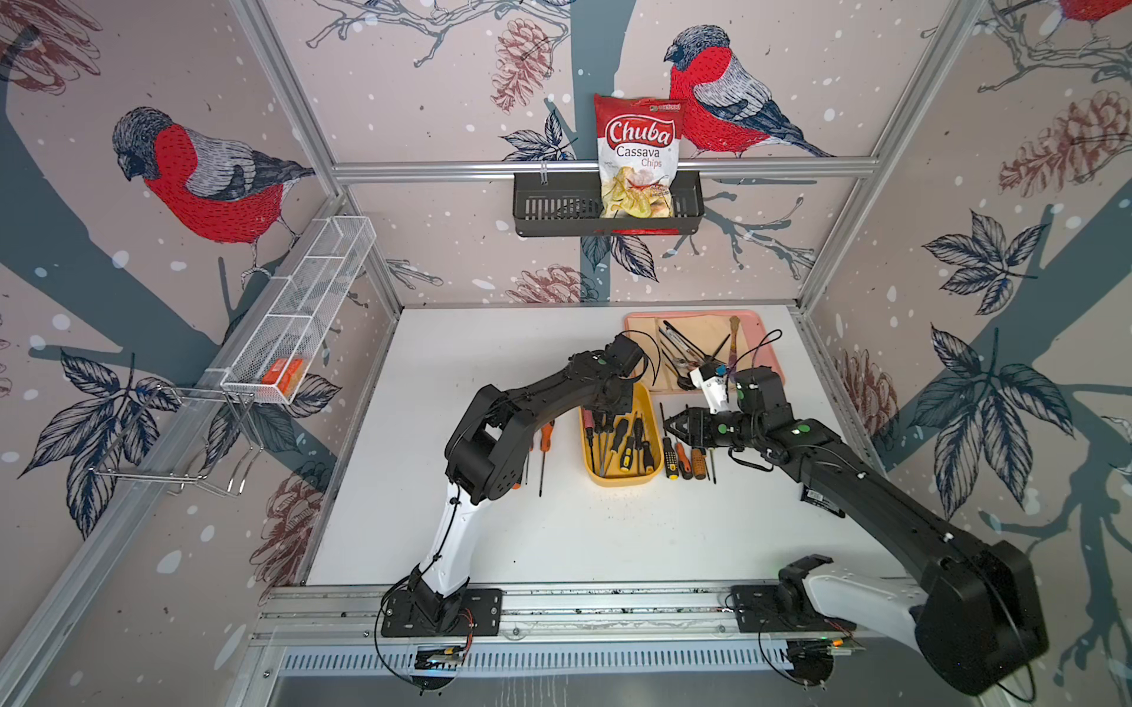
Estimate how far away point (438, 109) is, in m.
0.88
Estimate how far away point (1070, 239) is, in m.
0.60
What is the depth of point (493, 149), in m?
0.94
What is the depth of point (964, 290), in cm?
76.0
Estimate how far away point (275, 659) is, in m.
0.72
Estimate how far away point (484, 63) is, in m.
0.82
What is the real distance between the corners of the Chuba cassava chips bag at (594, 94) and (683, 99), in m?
0.17
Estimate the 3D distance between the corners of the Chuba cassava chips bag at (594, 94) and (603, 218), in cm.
23.8
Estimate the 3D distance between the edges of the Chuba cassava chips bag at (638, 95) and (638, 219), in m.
0.24
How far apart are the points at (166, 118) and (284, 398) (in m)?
0.42
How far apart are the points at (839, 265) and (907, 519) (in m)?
0.85
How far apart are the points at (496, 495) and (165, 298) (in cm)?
53.8
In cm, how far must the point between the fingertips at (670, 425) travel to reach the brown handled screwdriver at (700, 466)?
15.8
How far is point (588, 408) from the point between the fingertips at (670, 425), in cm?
17.1
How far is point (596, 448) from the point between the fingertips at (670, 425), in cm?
19.9
